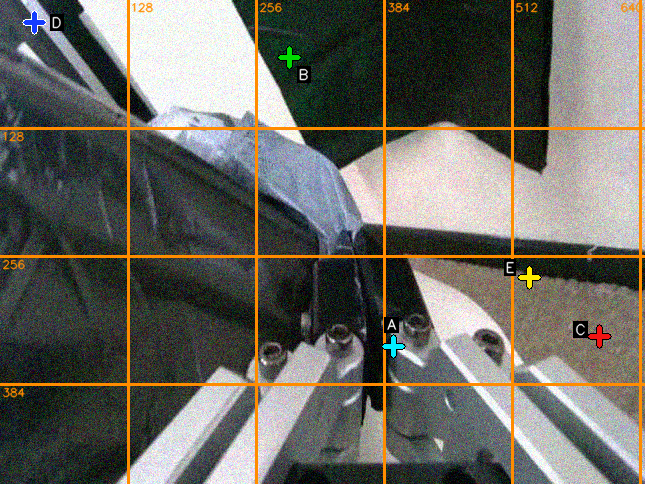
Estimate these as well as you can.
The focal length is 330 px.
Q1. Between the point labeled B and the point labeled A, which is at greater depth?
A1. The point labeled B.

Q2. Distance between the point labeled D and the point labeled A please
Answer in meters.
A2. 1.241 metres.

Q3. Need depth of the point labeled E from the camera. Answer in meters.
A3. 0.469 metres.

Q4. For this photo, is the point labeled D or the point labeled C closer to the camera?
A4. The point labeled C.

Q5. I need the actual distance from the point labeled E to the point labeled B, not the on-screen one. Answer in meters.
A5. 0.401 metres.

